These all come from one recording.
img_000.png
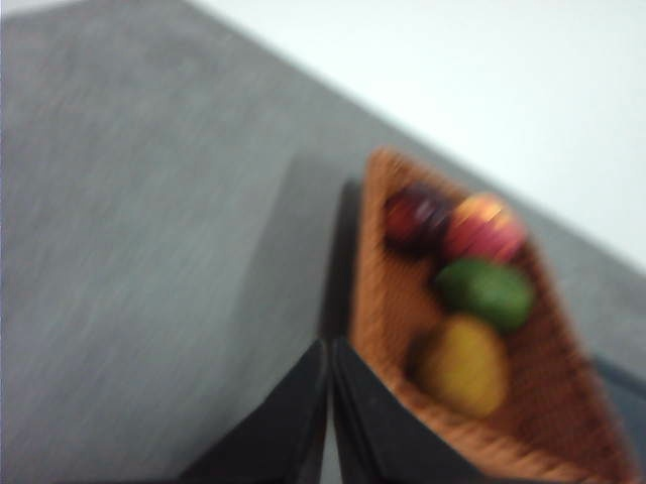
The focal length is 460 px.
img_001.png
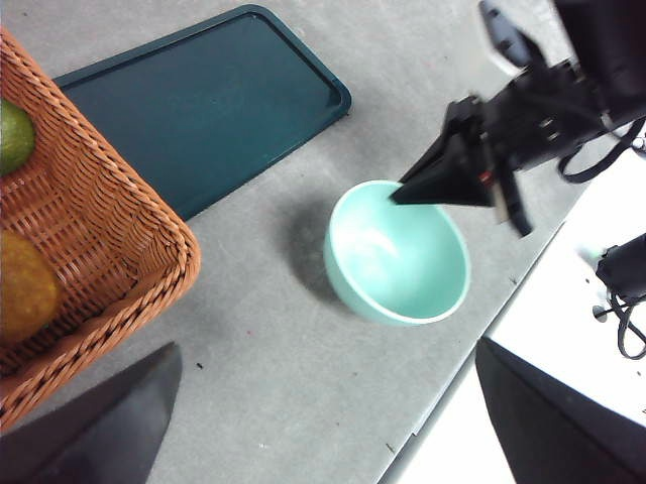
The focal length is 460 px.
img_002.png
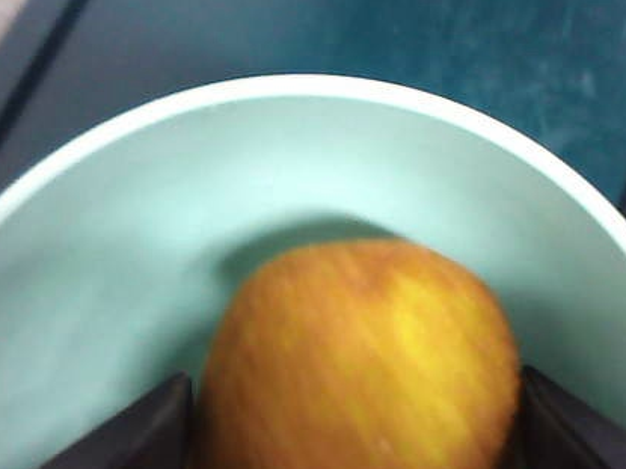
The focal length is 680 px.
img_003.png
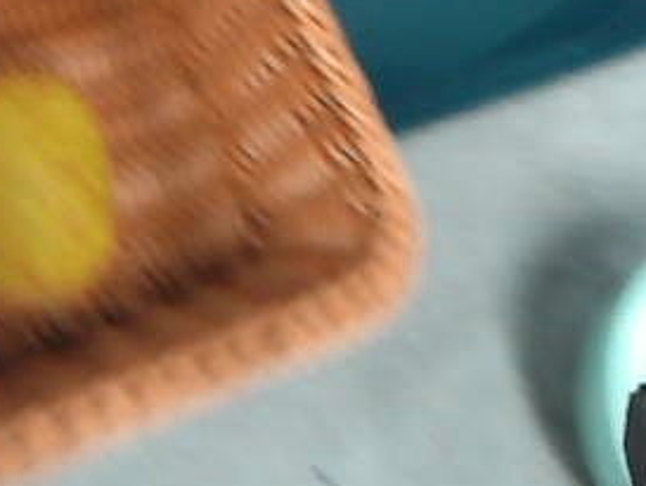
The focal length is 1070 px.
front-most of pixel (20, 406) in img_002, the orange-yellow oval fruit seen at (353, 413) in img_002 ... the orange-yellow oval fruit seen at (353, 413) in img_002
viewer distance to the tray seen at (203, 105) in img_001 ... 0.430 m
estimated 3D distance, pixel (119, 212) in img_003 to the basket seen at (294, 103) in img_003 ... 0.069 m
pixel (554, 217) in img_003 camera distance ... 0.413 m
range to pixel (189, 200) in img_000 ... 0.344 m
